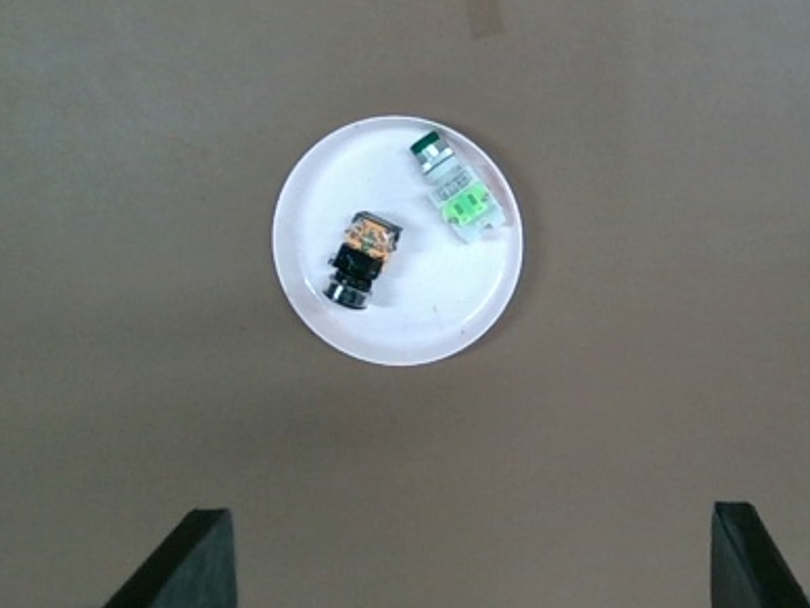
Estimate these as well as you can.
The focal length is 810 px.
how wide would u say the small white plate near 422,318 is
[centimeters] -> About 18.6 centimeters.
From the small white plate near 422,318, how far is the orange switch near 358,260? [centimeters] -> It comes to 7.0 centimeters.
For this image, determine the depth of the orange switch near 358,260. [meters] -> The camera is 0.585 meters from the orange switch near 358,260.
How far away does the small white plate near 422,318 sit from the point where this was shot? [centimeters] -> Around 61.5 centimeters.
